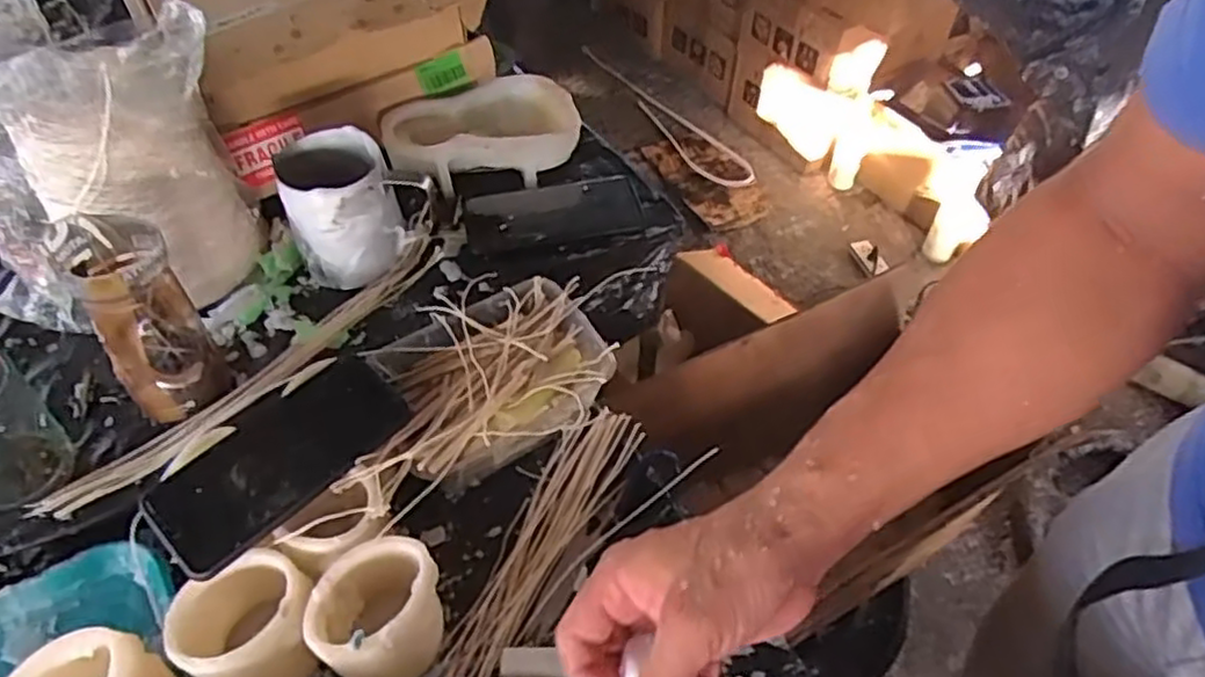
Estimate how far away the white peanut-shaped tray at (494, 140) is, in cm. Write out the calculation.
Edges: (392, 167), (578, 113)
Physical size ≈ 18.8 cm
Size in the image = √((578 − 392)² + (167 − 113)²) = 194 px
Focal length ≈ 760 px
Distance from the camera = focal length × physical size ÷ size in the image = 760 × 18.8 ÷ 194 = 73.6 cm
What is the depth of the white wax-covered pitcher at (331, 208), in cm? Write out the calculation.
Edges: (315, 132), (366, 286)
Physical size ≈ 13.5 cm
Size in the image = √((366 − 315)² + (286 − 132)²) = 162 px
Distance from the camera = focal length × physical size ÷ size in the image = 760 × 13.5 ÷ 162 = 63.3 cm
